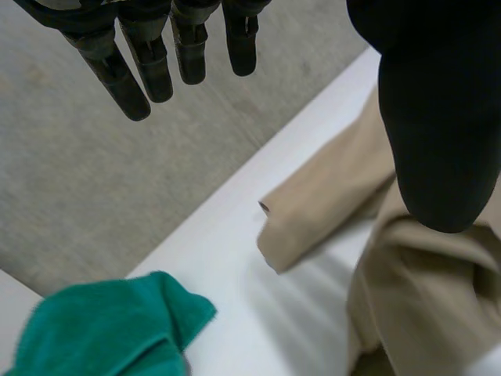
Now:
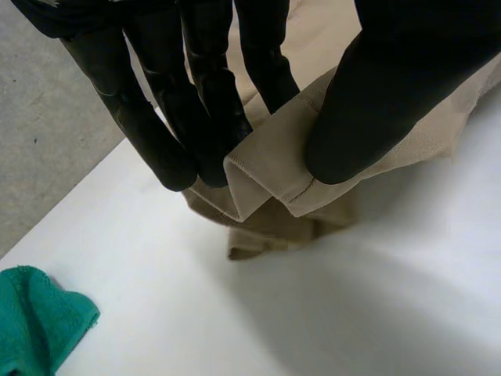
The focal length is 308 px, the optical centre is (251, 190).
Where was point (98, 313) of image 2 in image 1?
[216, 311]
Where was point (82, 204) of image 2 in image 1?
[198, 229]
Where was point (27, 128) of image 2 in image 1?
[164, 168]
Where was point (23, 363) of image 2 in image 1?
[168, 335]
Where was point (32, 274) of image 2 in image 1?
[167, 278]
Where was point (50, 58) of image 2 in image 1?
[185, 116]
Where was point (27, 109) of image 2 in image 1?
[165, 154]
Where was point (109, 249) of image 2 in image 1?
[222, 265]
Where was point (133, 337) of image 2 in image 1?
[243, 330]
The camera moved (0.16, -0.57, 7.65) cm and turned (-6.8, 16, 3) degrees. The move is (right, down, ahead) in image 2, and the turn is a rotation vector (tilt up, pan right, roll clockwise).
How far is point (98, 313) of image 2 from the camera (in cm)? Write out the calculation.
In image 1: (216, 311)
Lens distortion: small
With the camera's turn undone = (216, 311) rotated by (6.8, -16, -3) degrees = (133, 281)
Parallax in x = 133 - 98 = 35 px
Pixels from centre = 133 - 251 = -118 px
Depth = (focal length × move right - pixels from centre × move ahead) / parallax = (308 × 0.16 - (-118) × 7.65) / 35 = (49.28 - (-902.7)) / 35 = 951.98 / 35 = 27.2 cm
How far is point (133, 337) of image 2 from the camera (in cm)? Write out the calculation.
In image 1: (243, 330)
Lens distortion: small
With the camera's turn undone = (243, 330) rotated by (6.8, -16, -3) degrees = (163, 295)
Parallax in y = 295 - 337 = -42 px
Pixels from centre = 295 - 190 = 105 px
Depth = (focal length × move down - pixels from centre × move ahead) / parallax = (308 × (-0.57) - 105 × 7.65) / (-42) = (-175.56 - 803.25) / (-42) = -978.81 / (-42) = 23.3 cm
